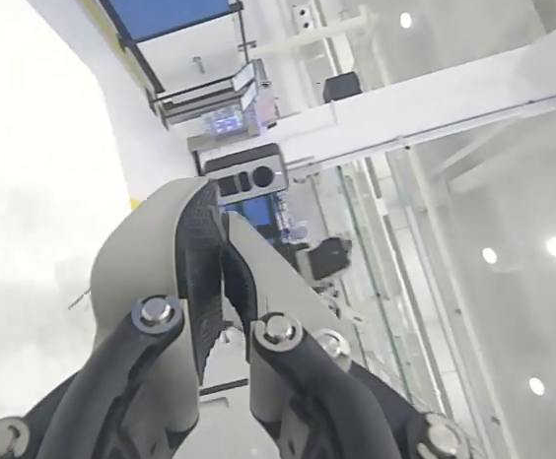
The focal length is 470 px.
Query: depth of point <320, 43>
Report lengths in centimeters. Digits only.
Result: 469.5
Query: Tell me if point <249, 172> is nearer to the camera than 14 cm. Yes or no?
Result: no
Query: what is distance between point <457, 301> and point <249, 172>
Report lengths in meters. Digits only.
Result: 4.892
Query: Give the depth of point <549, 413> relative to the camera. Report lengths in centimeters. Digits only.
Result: 414.8
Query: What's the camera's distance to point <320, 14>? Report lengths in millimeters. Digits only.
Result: 4895
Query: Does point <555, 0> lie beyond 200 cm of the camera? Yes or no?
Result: yes
